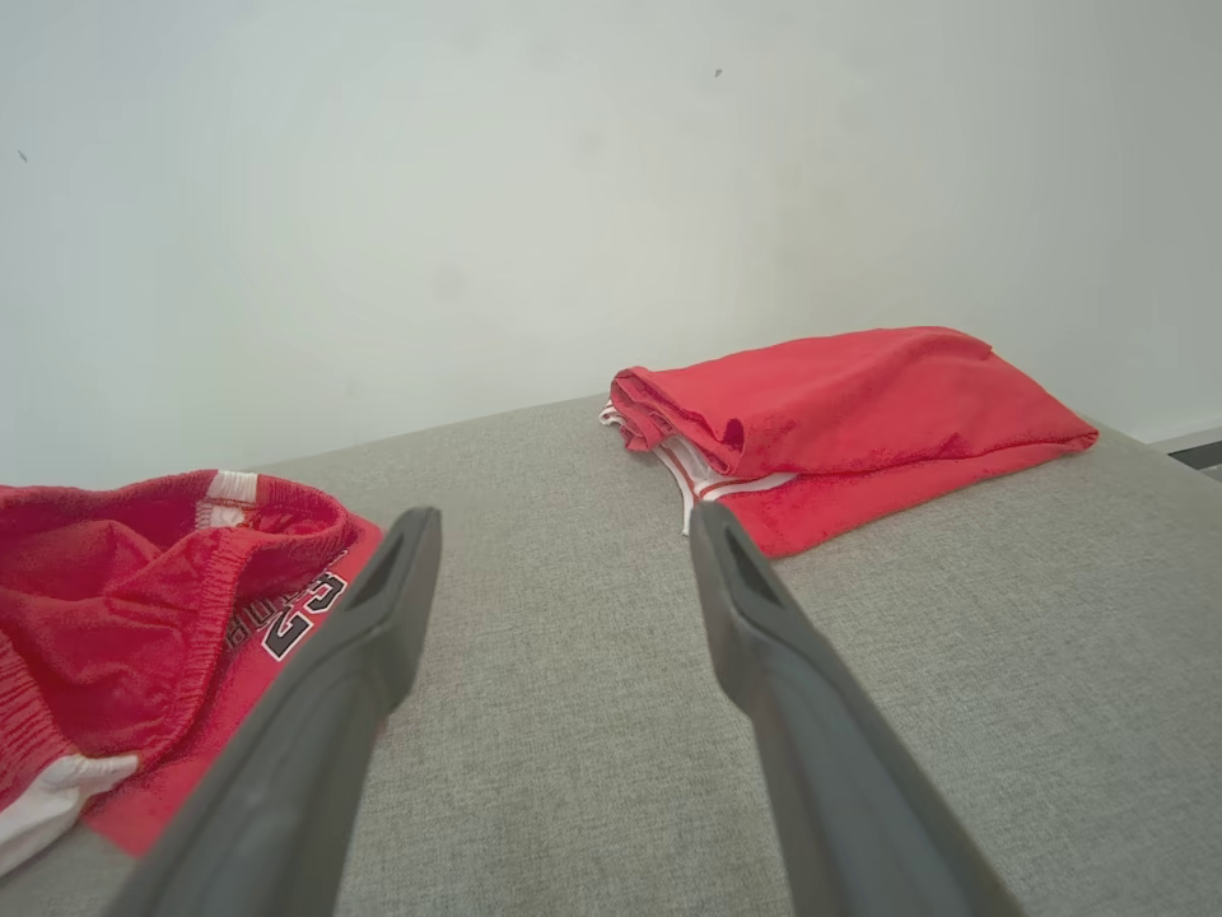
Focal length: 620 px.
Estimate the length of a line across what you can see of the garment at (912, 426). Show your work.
Real span ~ 20.0 cm
Endpoints: (667, 468), (1059, 402)
Apparent span = sqrt((1059 - 667)**2 + (468 - 402)**2) = 398 px
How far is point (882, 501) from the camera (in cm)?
27.0
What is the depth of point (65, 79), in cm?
45.3
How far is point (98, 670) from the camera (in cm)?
21.1
